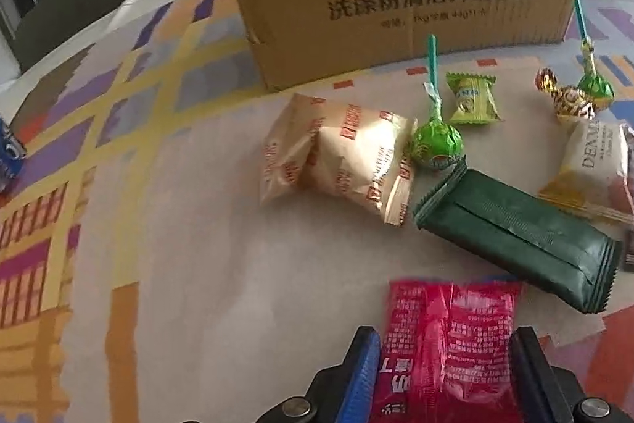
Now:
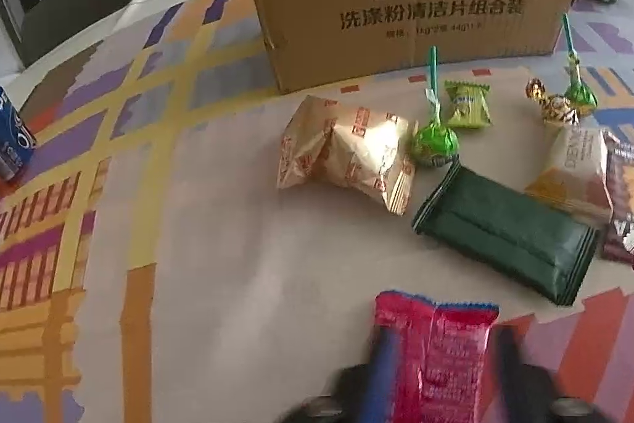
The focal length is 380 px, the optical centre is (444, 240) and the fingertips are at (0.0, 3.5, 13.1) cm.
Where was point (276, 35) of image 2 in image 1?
[261, 29]
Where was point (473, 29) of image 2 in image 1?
[476, 15]
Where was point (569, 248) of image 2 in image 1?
[592, 253]
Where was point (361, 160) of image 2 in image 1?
[351, 166]
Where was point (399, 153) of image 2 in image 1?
[396, 156]
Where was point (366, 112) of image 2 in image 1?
[357, 110]
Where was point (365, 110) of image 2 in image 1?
[356, 109]
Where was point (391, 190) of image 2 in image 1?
[387, 198]
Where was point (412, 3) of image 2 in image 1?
out of view
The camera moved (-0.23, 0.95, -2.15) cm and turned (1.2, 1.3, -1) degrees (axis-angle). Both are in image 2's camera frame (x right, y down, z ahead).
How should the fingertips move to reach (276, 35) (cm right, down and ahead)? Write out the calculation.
Match in image 1: (261, 29)
Lens distortion: too large to triangulate
Depth ≈ 19.8 cm
Right of the camera ≈ -10.6 cm
Down from the camera ≈ -12.9 cm
Offset = (right, down, depth) − fingertips = (-10.6, -12.9, 19.8) − (0.0, 3.5, 13.1) = (-10.6, -16.4, 6.7) cm
Between the fingers? no
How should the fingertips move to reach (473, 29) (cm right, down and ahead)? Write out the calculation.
Match in image 1: (476, 15)
Lens distortion: too large to triangulate
Depth ≈ 24.5 cm
Right of the camera ≈ 2.1 cm
Down from the camera ≈ -15.3 cm
Offset = (right, down, depth) − fingertips = (2.1, -15.3, 24.5) − (0.0, 3.5, 13.1) = (2.1, -18.8, 11.4) cm
Between the fingers? no
